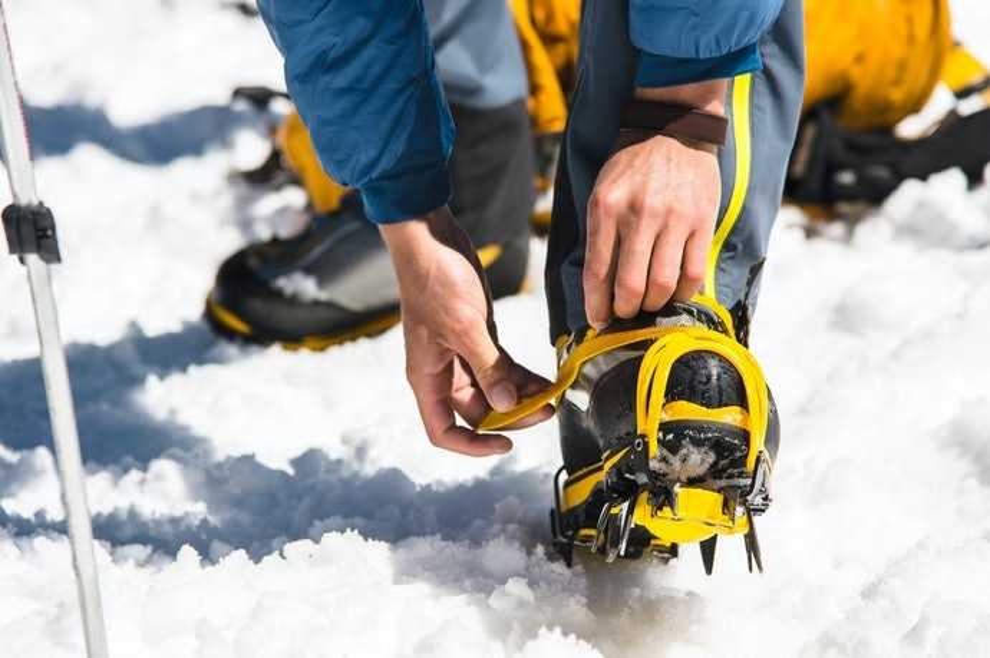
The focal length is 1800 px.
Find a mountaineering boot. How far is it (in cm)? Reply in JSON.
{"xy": [329, 283], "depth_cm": 178.6}
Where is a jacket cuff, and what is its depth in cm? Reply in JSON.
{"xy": [695, 68], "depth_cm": 118.0}
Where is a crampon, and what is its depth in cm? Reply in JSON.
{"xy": [662, 439], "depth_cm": 114.0}
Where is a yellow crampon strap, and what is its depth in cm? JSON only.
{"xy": [599, 349], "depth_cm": 122.4}
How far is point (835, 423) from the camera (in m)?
1.485
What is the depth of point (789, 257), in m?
1.881
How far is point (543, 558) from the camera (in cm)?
132.2
